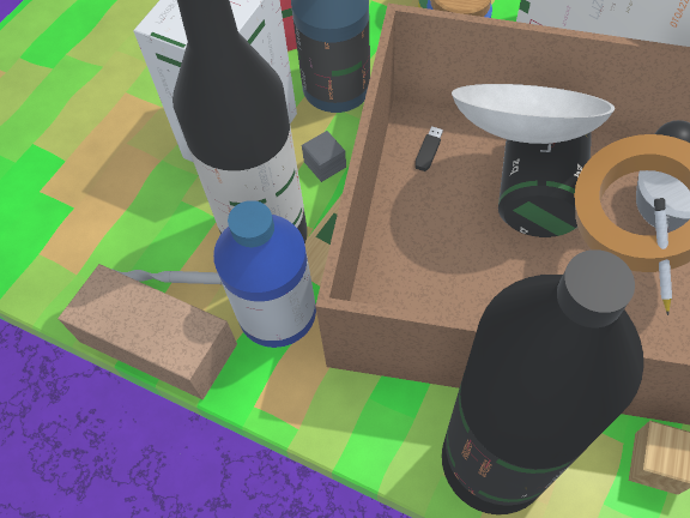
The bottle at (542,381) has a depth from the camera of 337 mm.
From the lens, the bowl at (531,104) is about 644 mm away.
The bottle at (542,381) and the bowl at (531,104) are 371 mm apart.
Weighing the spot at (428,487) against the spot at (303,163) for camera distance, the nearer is the spot at (428,487).
